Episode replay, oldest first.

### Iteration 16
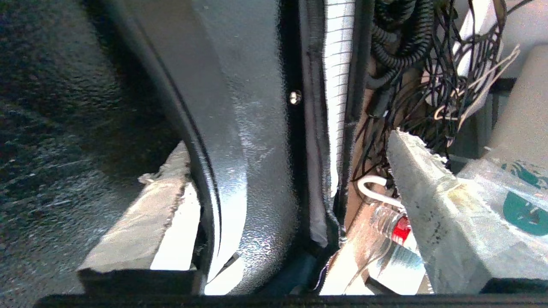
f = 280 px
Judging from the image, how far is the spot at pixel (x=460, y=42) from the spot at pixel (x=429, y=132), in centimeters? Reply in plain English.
Roughly 17.7 cm.


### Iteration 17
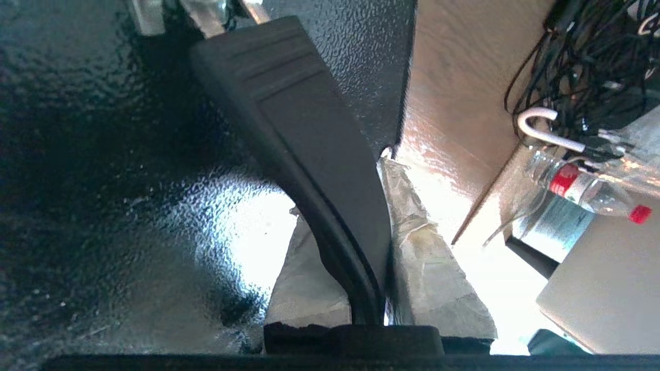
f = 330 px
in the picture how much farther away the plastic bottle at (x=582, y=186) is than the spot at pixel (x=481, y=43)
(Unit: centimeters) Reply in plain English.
That's about 16.8 cm.

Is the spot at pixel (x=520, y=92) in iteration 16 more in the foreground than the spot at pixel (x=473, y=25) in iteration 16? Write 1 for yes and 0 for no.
0

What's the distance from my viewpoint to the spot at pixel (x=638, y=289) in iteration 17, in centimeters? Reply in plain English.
Somewhere near 70.4 cm.

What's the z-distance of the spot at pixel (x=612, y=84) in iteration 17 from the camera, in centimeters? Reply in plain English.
It's roughly 57.1 cm from the lens.

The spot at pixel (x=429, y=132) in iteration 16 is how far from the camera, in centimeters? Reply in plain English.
About 55.6 cm from the camera.

